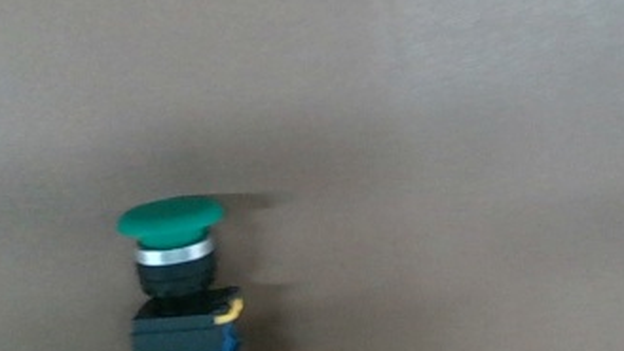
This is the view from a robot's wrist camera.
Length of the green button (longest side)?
roughly 1.4 inches
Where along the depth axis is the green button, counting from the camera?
roughly 10.2 inches
